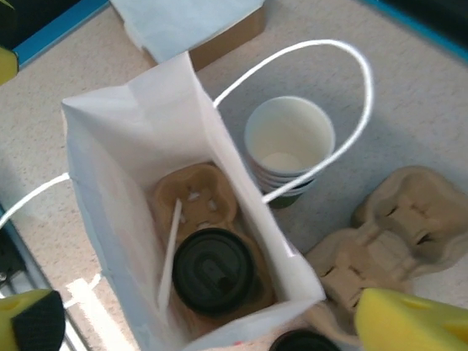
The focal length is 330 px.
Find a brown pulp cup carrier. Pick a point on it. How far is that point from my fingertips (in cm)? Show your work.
Where the fingertips would meet: pixel (208, 305), depth ≈ 9.3 cm
Brown pulp cup carrier: pixel (412, 233), depth ≈ 38.8 cm
Ahead = object depth − fingertip depth = 38.8 − 9.3 = 29.5 cm
Right of the fingertips ≈ 24.8 cm
Down from the fingertips ≈ 2.6 cm
Distance = √(ahead² + right² + down²) = √(29.5² + 24.8² + 2.6²) = 38.6 cm
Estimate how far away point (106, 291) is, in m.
0.47
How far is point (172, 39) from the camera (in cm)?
53.8
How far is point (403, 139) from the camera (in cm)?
49.0
